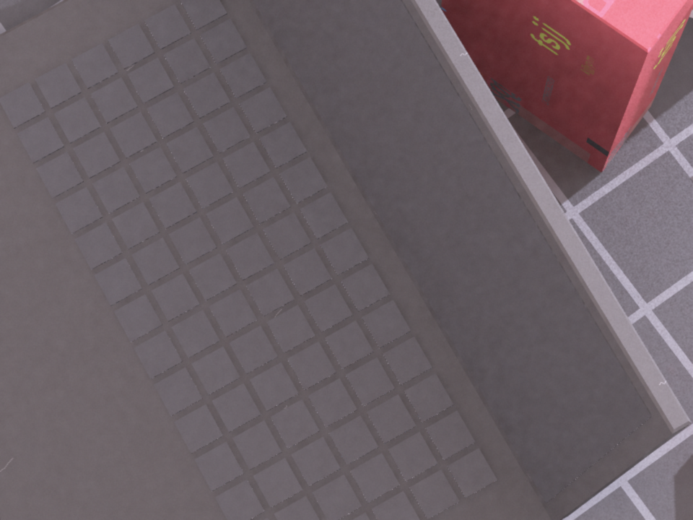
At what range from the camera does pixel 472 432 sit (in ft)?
2.796

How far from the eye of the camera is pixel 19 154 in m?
0.886

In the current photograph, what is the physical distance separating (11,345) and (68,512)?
0.260 feet

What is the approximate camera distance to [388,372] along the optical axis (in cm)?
85.9

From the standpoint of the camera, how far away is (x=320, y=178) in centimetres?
87.8

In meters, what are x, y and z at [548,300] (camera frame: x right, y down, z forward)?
(0.074, 0.015, 0.709)

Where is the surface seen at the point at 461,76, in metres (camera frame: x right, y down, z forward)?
(0.041, -0.065, 0.687)

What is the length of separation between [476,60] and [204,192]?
13.6 cm

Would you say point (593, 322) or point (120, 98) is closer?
point (593, 322)

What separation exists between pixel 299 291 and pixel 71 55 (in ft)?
0.505

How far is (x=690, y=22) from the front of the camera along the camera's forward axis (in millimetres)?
903

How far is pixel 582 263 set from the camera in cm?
67.1

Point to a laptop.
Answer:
(293, 277)

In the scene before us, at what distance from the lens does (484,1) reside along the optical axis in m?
0.792

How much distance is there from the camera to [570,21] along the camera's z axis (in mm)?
746

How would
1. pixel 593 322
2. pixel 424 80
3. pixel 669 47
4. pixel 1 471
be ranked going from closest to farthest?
pixel 593 322
pixel 424 80
pixel 669 47
pixel 1 471

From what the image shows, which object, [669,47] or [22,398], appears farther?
[22,398]

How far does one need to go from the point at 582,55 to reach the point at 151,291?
227mm
